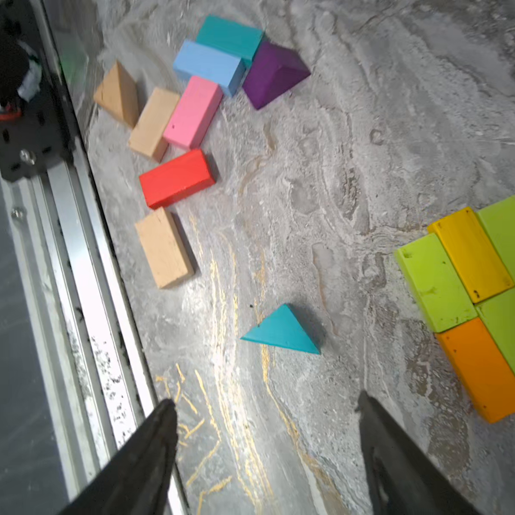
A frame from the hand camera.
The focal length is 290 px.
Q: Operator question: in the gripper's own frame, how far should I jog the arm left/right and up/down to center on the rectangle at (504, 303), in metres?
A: right 0.160, down 0.030
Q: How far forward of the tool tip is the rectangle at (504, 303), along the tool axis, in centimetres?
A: 10.1
